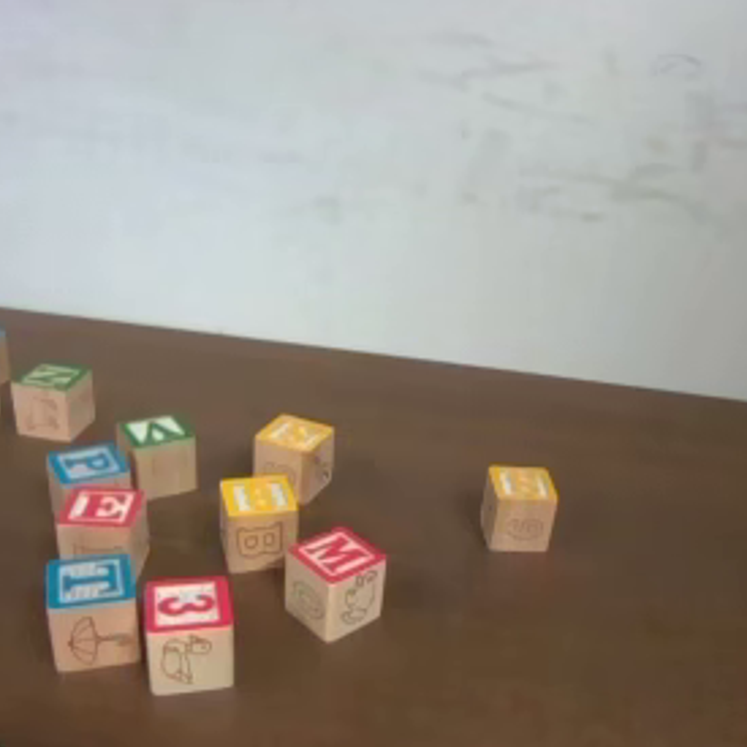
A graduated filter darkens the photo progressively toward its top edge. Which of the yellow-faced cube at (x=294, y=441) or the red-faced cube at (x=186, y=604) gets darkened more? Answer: the yellow-faced cube
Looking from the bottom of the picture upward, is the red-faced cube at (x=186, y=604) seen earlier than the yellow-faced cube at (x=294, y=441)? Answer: yes
